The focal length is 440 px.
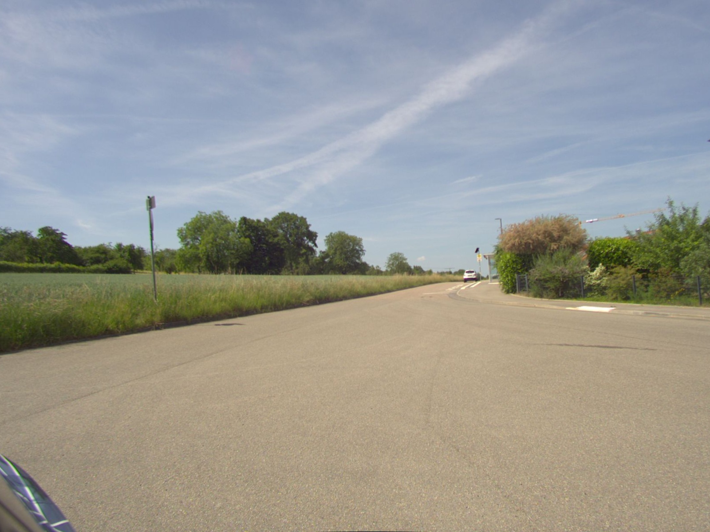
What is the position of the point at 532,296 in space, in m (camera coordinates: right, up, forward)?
(9.69, -1.62, 23.76)

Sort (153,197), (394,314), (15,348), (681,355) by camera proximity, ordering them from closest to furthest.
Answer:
(681,355)
(15,348)
(153,197)
(394,314)

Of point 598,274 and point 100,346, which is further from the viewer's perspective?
point 598,274

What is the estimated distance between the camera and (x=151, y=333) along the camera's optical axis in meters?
11.7

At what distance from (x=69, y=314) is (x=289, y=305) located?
33.2ft

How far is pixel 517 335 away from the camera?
10690mm

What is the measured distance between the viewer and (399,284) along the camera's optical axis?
4251cm

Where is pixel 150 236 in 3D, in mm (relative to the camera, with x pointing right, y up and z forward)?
(-5753, 820, 12742)

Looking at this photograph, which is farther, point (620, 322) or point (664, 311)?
point (664, 311)

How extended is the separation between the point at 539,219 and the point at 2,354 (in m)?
28.5

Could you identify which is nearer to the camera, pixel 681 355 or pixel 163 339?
pixel 681 355

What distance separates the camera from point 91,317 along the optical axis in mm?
10676

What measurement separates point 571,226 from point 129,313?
23399 mm

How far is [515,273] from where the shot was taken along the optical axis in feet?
84.2

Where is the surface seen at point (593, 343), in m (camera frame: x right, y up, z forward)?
(5.19, -1.64, 9.39)

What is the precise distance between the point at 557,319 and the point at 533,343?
19.6ft

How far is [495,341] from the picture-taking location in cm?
973

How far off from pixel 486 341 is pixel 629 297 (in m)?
13.8

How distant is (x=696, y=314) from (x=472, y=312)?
7469 mm

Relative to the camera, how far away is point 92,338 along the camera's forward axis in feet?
33.7

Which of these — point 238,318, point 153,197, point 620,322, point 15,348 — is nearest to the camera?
point 15,348

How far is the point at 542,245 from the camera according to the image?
82.6 ft

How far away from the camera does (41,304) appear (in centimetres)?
972
